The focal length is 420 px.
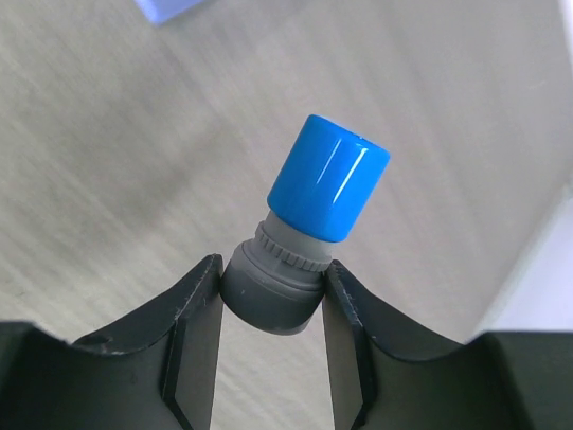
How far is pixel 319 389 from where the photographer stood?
0.32 meters

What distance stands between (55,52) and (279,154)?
0.442ft

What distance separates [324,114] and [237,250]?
0.18 metres

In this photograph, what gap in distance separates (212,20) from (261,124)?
0.07 meters

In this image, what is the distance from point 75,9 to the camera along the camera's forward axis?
0.625ft

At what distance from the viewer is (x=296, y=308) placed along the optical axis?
122 millimetres

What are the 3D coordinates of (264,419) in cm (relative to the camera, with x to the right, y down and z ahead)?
(-1.6, 14.4, 28.9)

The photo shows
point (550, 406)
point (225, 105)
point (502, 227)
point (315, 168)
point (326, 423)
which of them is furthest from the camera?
point (502, 227)

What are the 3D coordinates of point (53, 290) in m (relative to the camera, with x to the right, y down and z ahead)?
(-0.114, 0.037, 0.200)

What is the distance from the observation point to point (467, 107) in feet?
1.27

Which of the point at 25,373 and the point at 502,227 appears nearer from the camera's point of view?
the point at 25,373

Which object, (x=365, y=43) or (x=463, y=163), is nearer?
(x=365, y=43)

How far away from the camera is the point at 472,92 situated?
39.0 cm

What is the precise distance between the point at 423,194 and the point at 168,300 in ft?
1.00

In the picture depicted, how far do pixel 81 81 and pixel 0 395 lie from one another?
0.636 ft

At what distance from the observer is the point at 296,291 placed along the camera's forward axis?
0.396ft

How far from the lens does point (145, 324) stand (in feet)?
0.27

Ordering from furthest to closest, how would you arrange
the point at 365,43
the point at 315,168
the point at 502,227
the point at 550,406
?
1. the point at 502,227
2. the point at 365,43
3. the point at 315,168
4. the point at 550,406

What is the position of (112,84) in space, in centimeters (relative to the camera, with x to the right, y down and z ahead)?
(-8.7, -6.5, 20.5)

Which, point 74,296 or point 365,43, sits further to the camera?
point 365,43

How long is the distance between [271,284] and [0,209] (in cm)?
14.1

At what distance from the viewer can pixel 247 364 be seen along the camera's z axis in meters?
0.27

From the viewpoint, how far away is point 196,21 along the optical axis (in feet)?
0.74
